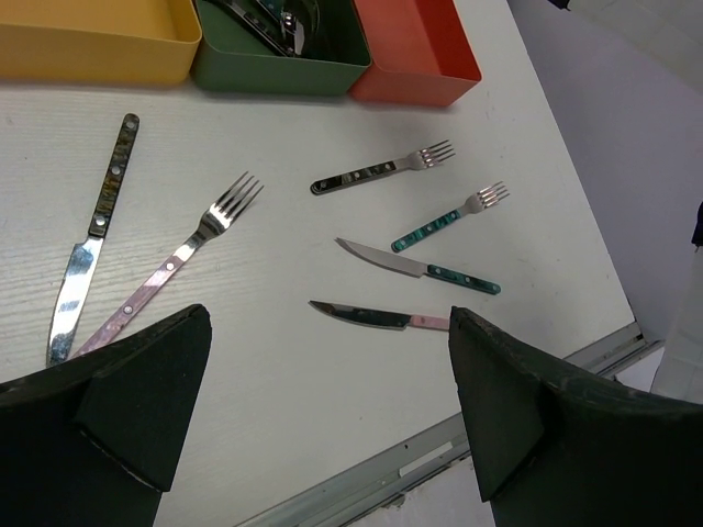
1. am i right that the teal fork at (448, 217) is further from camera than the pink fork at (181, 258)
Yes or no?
yes
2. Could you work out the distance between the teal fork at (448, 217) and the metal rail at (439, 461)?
about 28 centimeters
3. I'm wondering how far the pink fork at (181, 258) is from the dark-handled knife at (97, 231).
about 7 centimeters
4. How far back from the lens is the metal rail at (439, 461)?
about 44 centimeters
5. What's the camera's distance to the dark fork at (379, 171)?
about 49 centimeters
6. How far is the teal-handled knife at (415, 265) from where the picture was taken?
about 49 centimeters
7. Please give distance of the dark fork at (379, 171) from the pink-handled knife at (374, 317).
about 17 centimeters
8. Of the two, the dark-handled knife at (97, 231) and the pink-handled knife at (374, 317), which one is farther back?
the pink-handled knife
